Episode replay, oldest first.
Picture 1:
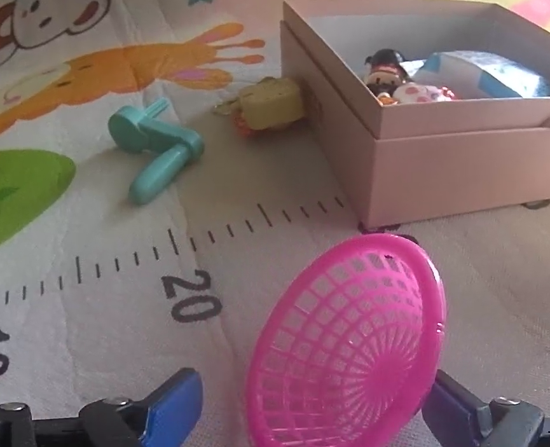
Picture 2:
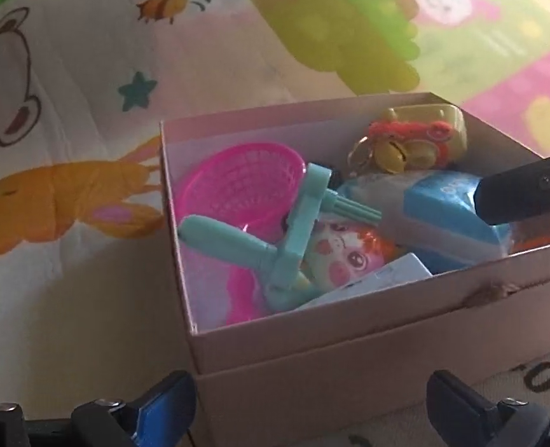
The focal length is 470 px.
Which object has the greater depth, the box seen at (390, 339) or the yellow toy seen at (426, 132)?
yellow toy
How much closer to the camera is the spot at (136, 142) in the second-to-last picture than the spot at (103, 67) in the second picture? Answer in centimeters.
19.6
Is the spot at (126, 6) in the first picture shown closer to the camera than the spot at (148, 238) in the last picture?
No.
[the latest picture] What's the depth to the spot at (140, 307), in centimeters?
24.8
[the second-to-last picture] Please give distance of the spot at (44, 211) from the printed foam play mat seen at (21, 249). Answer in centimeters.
3.4
